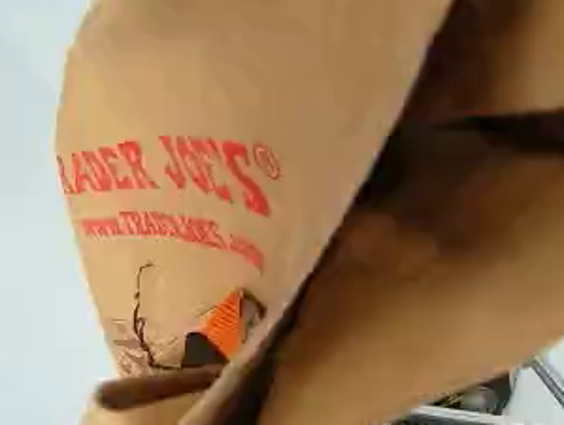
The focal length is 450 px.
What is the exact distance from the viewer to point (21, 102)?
33.56 inches

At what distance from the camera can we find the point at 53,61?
833mm

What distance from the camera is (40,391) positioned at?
99.0cm

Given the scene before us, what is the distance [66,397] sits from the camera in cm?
98.6

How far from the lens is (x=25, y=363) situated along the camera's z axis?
3.208ft

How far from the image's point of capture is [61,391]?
984 millimetres

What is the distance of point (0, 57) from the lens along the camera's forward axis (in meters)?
0.838

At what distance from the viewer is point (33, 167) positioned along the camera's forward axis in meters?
0.878

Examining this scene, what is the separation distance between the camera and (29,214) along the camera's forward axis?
901 mm
